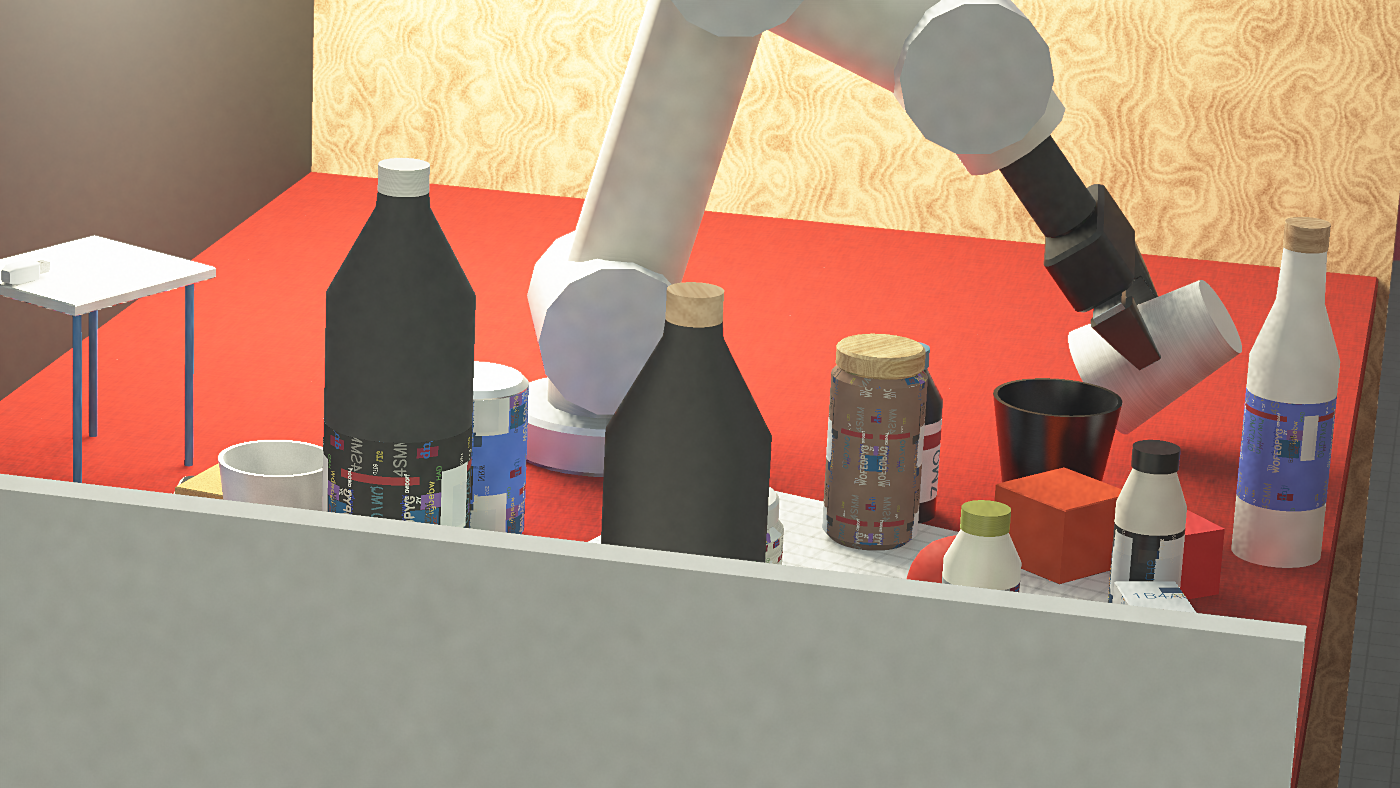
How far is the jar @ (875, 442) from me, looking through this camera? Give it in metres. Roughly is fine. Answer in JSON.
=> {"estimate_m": 2.5}
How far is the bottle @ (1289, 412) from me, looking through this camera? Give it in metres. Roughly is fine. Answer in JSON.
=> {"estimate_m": 2.5}
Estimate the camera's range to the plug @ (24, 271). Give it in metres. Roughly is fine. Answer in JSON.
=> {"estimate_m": 2.5}
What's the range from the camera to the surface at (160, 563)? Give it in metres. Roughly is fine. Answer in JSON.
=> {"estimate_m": 1.7}
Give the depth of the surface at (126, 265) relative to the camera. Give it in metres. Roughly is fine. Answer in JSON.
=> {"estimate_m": 2.6}
